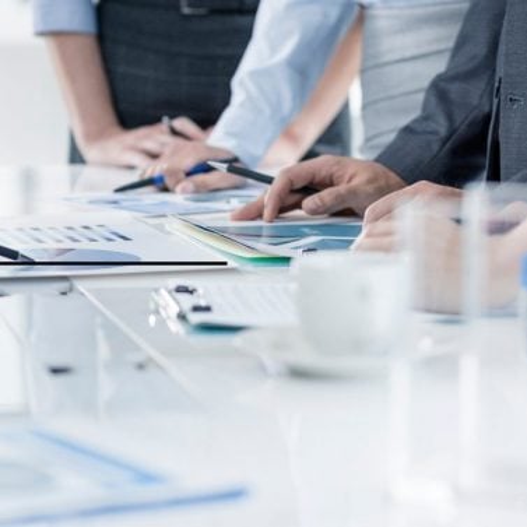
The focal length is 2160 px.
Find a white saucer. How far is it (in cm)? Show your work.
Location: (305, 355)
Opposite edges: (235, 338), (386, 372)
Span in the image = sqrt((386 - 235)^2 + (372 - 338)^2) = 155 px
Physical span: about 9.8 cm
Distance from the camera = focal length * physical span / span in the image = 2160 * 9.8 / 155 = 136.6 cm
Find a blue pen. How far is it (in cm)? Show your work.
Location: (161, 176)
Opposite edges: (112, 190), (238, 160)
Span in the image = sqrt((238 - 112)^2 + (190 - 160)^2) = 130 px
Physical span: about 14.4 cm
Distance from the camera = focal length * physical span / span in the image = 2160 * 14.4 / 130 = 239.3 cm
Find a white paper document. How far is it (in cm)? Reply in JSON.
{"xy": [42, 248], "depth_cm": 182.0}
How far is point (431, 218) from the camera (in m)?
1.360
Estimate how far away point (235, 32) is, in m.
2.893
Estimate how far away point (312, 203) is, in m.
2.026
